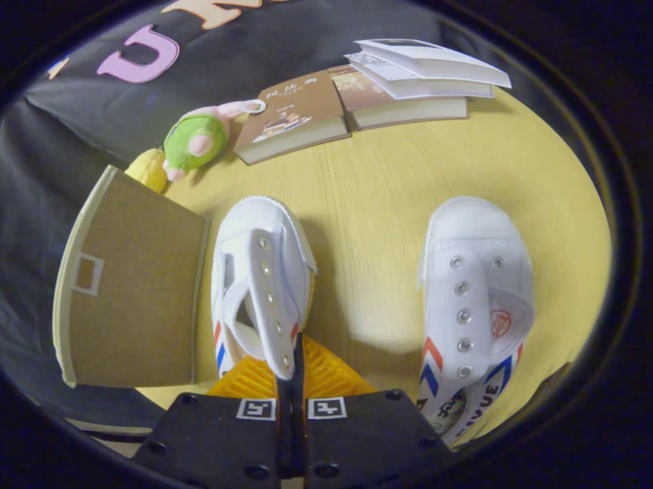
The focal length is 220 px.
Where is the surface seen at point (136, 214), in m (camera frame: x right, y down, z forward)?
(-0.209, -0.043, 0.181)

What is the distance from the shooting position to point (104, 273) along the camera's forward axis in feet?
0.431

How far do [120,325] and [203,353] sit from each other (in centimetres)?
11.5

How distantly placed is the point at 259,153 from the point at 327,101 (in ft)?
0.454

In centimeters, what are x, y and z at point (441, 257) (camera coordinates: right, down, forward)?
(7.8, 0.9, 13.6)

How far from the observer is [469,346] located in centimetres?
9.8

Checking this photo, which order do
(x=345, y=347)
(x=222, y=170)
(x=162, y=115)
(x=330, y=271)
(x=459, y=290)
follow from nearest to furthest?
(x=459, y=290), (x=345, y=347), (x=330, y=271), (x=222, y=170), (x=162, y=115)

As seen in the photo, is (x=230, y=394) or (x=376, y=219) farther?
(x=376, y=219)

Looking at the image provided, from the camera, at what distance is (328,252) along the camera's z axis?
216 millimetres

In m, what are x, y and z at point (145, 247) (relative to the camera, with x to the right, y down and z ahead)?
(-0.198, 0.002, 0.189)

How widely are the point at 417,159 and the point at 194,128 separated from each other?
34.9cm

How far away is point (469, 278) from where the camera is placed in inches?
4.74

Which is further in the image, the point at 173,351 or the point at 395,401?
the point at 173,351

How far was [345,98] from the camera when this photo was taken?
25.5cm

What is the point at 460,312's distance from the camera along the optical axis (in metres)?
0.113

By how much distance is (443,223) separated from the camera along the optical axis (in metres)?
0.145

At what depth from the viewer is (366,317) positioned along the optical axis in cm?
17.9

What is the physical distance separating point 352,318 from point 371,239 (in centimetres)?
8.3

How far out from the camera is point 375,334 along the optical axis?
0.559 ft

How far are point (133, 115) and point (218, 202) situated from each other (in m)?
0.723

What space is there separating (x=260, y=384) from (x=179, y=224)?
253 mm

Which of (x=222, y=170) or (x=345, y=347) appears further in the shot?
(x=222, y=170)

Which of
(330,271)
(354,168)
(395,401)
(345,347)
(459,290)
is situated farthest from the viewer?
(354,168)
